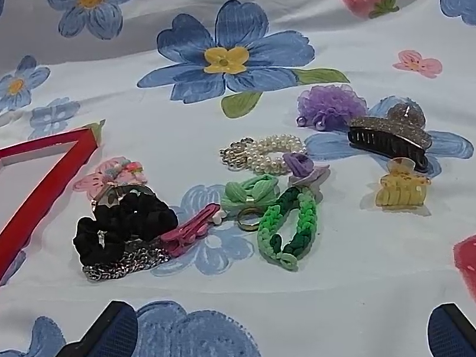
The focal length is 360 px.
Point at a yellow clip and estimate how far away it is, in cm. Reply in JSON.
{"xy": [401, 188], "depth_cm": 27.7}
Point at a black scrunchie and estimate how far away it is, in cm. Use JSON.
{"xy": [131, 219], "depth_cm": 27.5}
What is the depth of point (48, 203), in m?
0.339
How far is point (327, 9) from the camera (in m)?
0.581
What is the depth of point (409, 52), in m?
0.548
